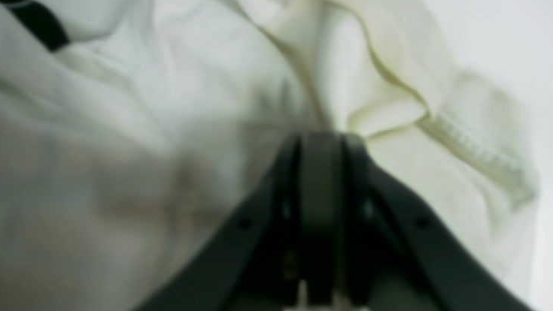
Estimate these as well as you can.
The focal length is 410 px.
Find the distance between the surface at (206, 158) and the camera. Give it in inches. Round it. 6
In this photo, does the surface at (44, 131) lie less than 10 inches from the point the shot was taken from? Yes.
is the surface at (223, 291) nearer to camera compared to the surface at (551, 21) Yes.
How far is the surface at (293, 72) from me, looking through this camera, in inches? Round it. 6
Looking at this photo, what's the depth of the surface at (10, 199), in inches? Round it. 6
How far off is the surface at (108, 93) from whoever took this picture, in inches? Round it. 6
